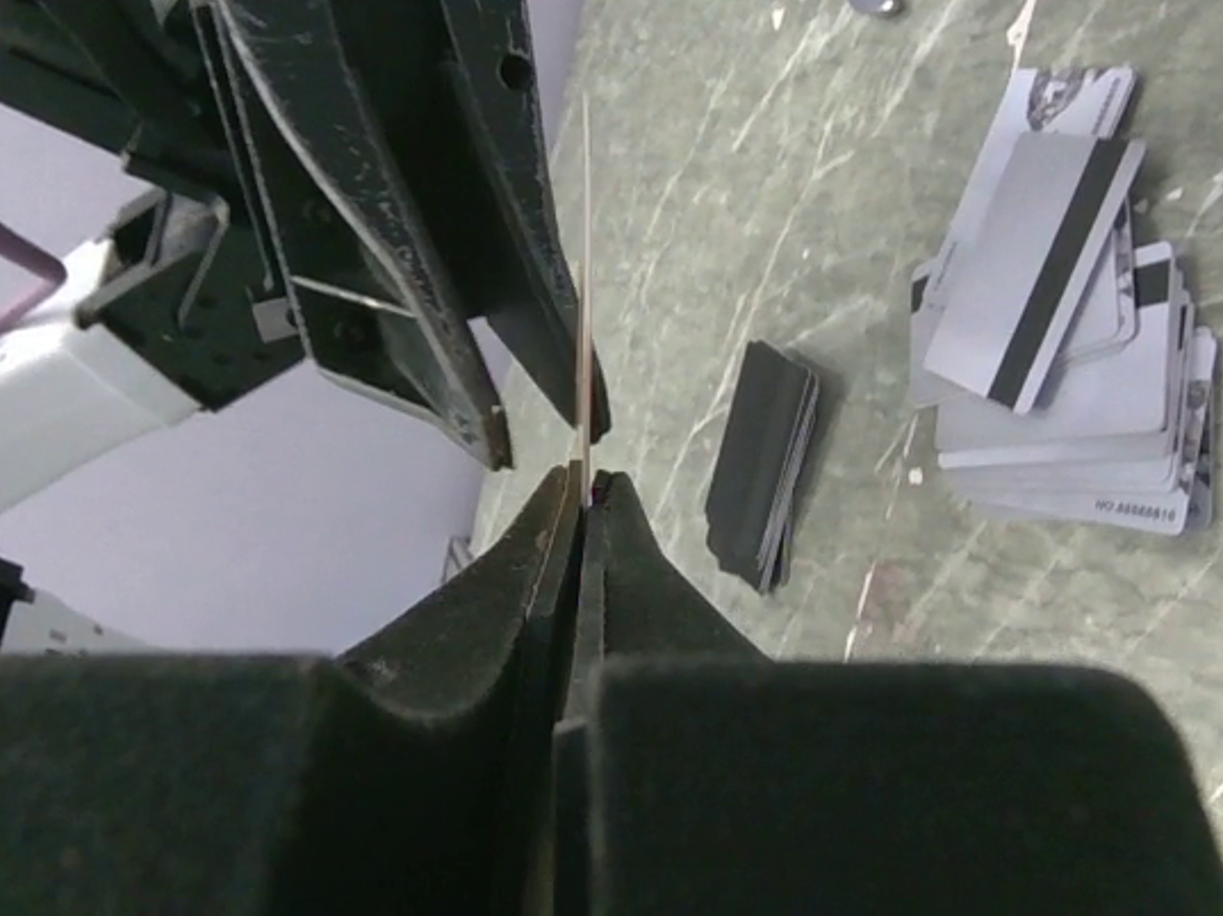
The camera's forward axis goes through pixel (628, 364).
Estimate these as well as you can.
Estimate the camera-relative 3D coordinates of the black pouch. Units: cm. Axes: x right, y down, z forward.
(5.7, 4.5, 43.4)
